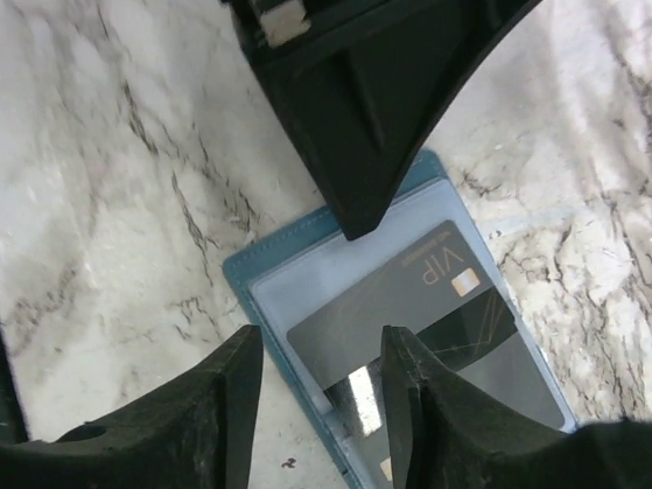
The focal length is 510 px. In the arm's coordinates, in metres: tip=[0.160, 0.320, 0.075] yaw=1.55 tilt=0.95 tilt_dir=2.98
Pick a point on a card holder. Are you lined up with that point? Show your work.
Card holder: pixel (323, 286)
Going straight down, the gripper lands at: (300, 326)
Error right in the image ≈ 0.010 m
Error up in the image ≈ 0.017 m
Image right, in the arm's axes = (cos(yaw), sin(yaw)) = (cos(1.55), sin(1.55)) = (0.021, 1.000)
Image up, in the arm's axes = (-sin(yaw), cos(yaw)) = (-1.000, 0.021)
Move = error right · image right + error up · image up = 0.010 · (0.021, 1.000) + 0.017 · (-1.000, 0.021) = (-0.017, 0.010) m
Goal = tip + move = (0.160, 0.320) + (-0.017, 0.010) = (0.143, 0.330) m
Length of the move = √((-0.017)² + 0.010²) = 0.01972 m
Lined up (within 0.02 m)? 0.01972 < 0.02, so yes
